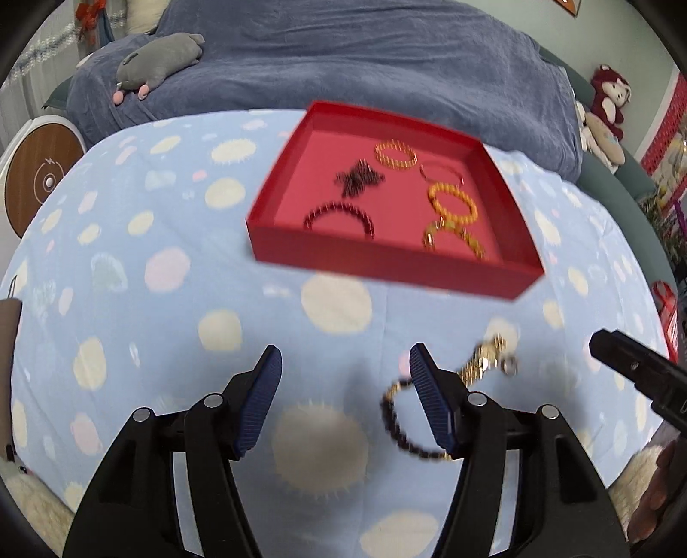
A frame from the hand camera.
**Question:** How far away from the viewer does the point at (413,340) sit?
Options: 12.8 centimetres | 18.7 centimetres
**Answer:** 18.7 centimetres

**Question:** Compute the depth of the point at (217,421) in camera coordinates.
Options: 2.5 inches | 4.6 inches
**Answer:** 2.5 inches

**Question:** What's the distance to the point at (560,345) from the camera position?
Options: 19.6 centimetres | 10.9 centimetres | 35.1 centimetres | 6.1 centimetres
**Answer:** 19.6 centimetres

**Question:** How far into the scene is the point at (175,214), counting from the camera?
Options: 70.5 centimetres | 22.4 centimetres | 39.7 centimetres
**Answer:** 22.4 centimetres

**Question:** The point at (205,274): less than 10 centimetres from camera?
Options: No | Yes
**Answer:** No

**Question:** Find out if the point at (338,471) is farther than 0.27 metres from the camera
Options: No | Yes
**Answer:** No

